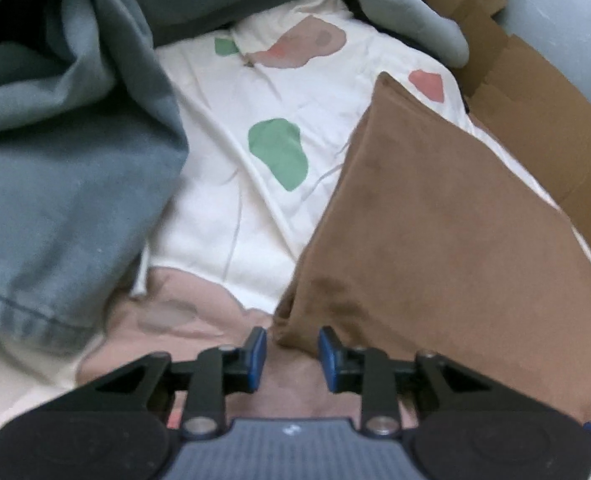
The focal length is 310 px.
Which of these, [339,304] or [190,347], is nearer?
[190,347]

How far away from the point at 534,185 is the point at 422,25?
32.4 centimetres

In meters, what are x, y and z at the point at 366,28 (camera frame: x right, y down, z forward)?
(0.101, -0.306, 0.363)

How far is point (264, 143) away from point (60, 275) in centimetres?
17.2

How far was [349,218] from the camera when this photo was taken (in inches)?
8.45

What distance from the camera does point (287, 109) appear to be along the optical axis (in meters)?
0.263

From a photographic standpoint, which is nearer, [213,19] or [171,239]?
[171,239]

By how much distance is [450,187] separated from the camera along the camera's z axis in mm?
273

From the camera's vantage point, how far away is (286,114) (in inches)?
10.22

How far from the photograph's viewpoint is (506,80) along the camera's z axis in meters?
0.466

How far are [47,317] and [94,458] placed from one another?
9.7cm

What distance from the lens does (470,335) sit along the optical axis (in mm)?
195

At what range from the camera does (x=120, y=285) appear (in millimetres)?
154

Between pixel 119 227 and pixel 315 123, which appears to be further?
pixel 315 123

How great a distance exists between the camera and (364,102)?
312mm

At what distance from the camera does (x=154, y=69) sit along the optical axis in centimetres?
15.2

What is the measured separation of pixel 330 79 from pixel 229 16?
17.4 cm

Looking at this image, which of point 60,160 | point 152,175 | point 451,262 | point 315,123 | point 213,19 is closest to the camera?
point 60,160

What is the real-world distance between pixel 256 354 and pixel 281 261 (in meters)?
0.090

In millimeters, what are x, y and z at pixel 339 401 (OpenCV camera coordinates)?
(24, 88, 152)

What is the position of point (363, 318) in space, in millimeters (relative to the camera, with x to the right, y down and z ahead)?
(41, 47, 181)

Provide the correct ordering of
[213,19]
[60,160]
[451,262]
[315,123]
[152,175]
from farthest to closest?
[213,19] → [315,123] → [451,262] → [152,175] → [60,160]

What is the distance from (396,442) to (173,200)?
183 millimetres
